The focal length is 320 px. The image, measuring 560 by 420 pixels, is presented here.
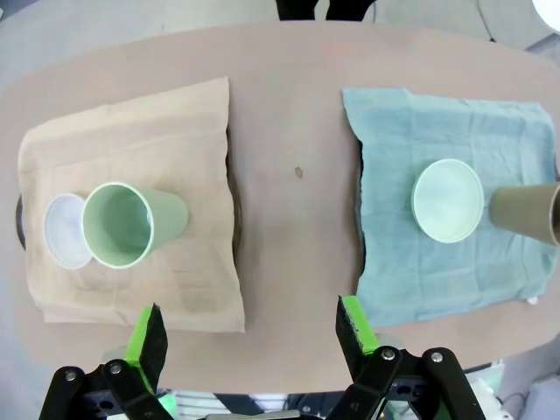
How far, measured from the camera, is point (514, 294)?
17.36 inches

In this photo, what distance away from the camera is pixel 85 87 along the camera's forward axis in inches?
17.76

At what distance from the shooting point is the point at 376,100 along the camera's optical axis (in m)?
0.432

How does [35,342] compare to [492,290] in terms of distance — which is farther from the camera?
[35,342]

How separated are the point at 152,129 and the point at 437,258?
473 mm

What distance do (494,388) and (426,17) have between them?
1.570 m

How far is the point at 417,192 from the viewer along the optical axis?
392 millimetres

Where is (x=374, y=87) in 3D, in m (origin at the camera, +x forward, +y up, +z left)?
(0.436, 0.194, -0.152)

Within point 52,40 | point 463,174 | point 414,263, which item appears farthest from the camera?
point 52,40

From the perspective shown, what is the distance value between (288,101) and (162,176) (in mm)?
214

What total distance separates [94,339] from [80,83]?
45.4cm

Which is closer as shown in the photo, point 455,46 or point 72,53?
point 455,46

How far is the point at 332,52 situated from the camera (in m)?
0.435

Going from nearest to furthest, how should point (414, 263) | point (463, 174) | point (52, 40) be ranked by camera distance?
point (463, 174) < point (414, 263) < point (52, 40)

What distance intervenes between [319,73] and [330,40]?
6.0 centimetres

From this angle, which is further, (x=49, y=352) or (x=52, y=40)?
(x=52, y=40)

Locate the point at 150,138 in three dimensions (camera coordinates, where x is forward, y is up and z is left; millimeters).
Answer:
(440, 116, 183)

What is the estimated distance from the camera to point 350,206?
449 millimetres

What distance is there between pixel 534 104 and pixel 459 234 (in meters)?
0.326

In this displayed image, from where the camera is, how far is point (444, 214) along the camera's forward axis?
39.3cm

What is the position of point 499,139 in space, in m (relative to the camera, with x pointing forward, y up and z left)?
(0.426, 0.128, -0.377)

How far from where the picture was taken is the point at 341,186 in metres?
0.448

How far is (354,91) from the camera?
0.437 m
